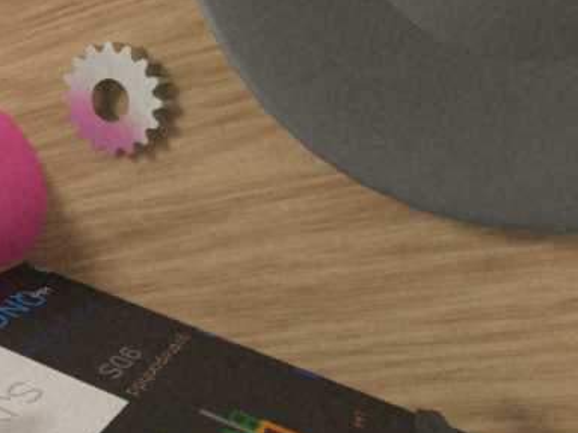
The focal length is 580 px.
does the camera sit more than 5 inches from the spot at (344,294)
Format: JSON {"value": true}
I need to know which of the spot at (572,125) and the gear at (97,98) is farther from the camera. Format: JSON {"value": "gear at (97,98)"}
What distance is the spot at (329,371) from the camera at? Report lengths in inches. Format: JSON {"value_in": 7.8}
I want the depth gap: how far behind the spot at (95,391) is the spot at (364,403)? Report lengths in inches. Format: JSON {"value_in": 1.2}
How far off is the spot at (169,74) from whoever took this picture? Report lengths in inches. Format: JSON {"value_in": 7.4}
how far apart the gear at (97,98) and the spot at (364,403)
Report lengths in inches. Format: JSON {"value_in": 5.3}
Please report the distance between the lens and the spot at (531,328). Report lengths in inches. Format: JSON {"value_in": 7.0}
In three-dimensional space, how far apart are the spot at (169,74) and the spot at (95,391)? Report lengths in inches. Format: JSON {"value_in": 4.0}
